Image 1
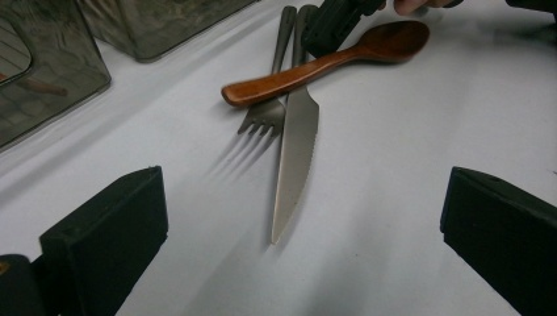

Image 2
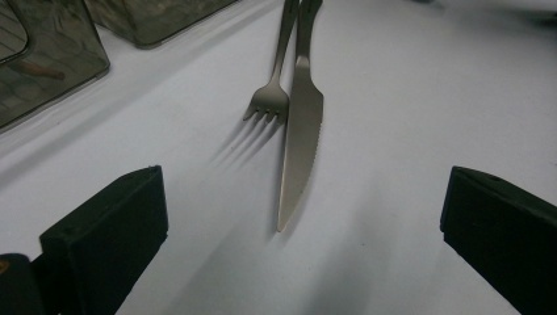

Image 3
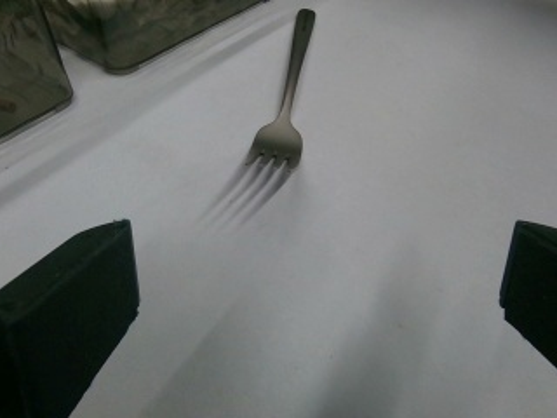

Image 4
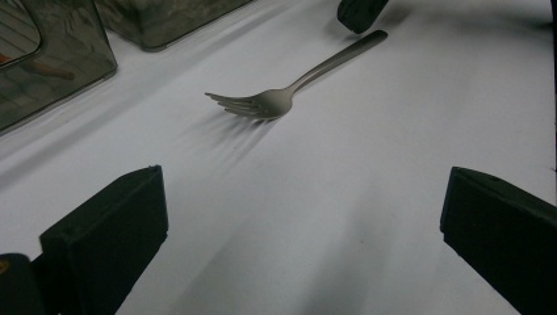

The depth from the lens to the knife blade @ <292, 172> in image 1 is 14.9 cm.
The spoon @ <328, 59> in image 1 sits 20.3 cm from the camera.
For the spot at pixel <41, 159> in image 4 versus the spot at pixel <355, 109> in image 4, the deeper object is the spot at pixel <355, 109> in image 4.
